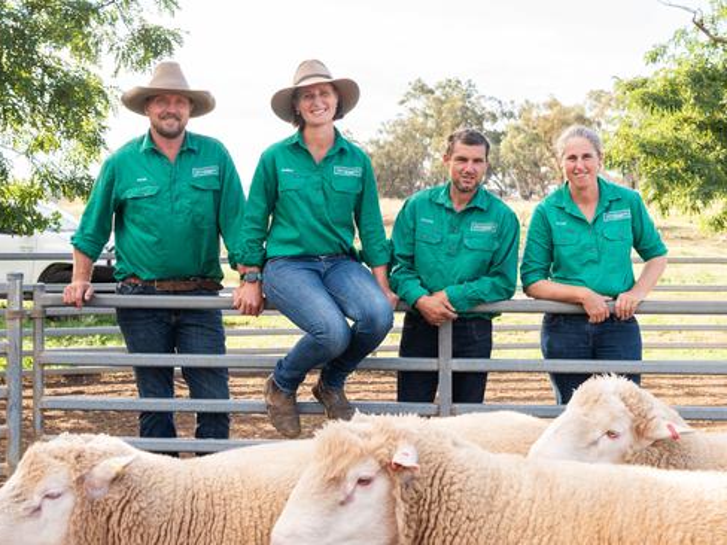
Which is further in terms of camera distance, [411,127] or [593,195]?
[411,127]

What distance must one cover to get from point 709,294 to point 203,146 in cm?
1759

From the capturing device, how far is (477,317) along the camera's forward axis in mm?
4749

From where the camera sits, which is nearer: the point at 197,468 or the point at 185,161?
the point at 197,468

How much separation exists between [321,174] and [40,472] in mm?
1878

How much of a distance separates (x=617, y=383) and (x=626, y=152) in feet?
36.4

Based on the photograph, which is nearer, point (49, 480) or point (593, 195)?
point (49, 480)

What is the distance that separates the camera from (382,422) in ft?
10.3

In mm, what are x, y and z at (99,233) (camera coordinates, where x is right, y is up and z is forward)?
(-1323, 198, 4686)

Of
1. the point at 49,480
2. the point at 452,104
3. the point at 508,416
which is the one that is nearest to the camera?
the point at 49,480

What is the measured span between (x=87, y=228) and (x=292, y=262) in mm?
1109

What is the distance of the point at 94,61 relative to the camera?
930 centimetres

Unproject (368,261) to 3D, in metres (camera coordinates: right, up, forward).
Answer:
(0.03, 0.06, 4.66)

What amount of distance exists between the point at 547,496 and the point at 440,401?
1.53 meters

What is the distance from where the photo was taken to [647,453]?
12.6 ft

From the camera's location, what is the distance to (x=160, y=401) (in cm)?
456

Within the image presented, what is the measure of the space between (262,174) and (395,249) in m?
0.82

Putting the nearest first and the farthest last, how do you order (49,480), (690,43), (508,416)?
(49,480) → (508,416) → (690,43)

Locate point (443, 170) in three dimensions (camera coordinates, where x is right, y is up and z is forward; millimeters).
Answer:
(5042, 6454, 58864)

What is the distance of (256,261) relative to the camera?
4.42 m

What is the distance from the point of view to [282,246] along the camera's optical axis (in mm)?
4409

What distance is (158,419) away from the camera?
15.8 ft

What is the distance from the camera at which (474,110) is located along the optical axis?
59.7 m
